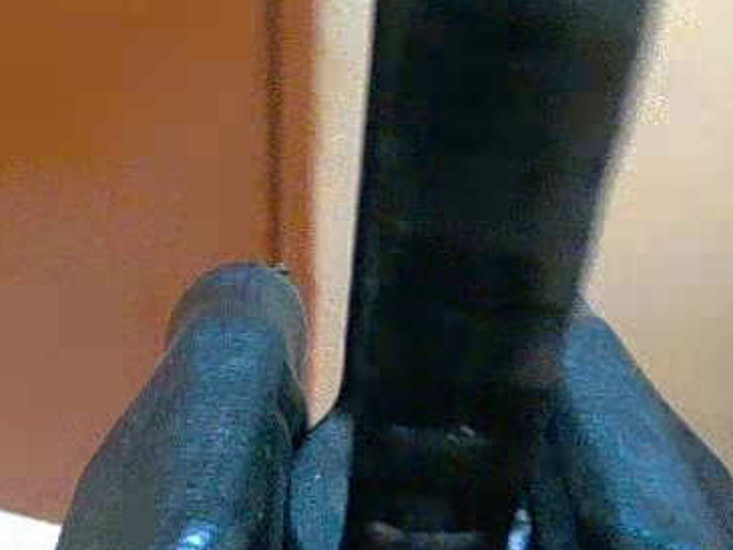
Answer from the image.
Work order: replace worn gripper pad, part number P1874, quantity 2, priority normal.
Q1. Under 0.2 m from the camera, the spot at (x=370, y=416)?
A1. yes

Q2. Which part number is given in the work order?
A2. P1874

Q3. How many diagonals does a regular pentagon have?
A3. A regular pentagon has five diagonals.

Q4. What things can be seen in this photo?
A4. Two dark bluish gripper fingers, a wide black strip between them, an orange-brown panel and a pale beige surface are in view.

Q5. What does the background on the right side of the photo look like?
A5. It is a plain, pale beige surface.

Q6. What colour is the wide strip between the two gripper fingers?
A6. Black

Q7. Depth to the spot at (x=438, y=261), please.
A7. Roughly 0.058 m.

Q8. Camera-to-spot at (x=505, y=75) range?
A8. Roughly 0.053 m.

